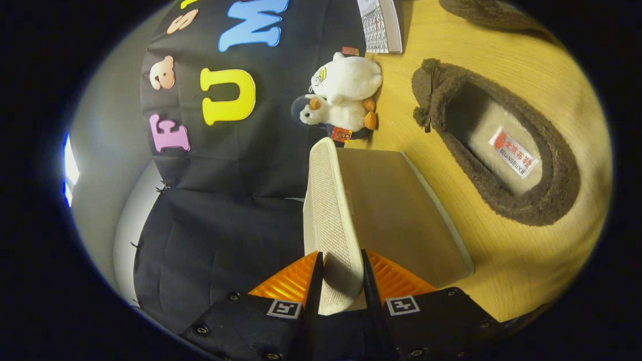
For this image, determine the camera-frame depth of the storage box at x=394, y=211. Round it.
About 20 centimeters

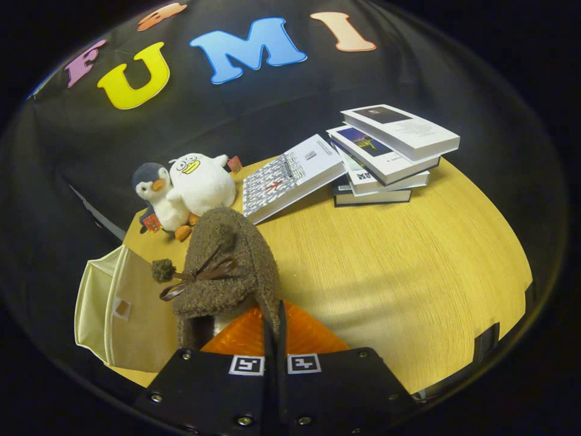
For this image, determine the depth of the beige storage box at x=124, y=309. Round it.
About 19 centimeters

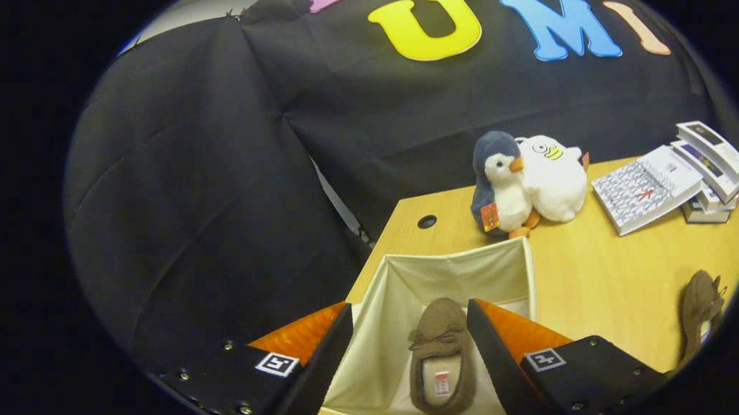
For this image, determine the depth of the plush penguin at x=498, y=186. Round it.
About 38 centimeters

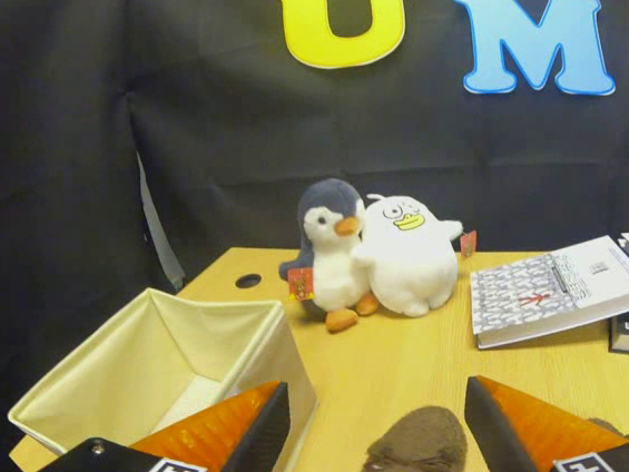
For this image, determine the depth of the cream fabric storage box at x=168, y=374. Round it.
About 42 centimeters

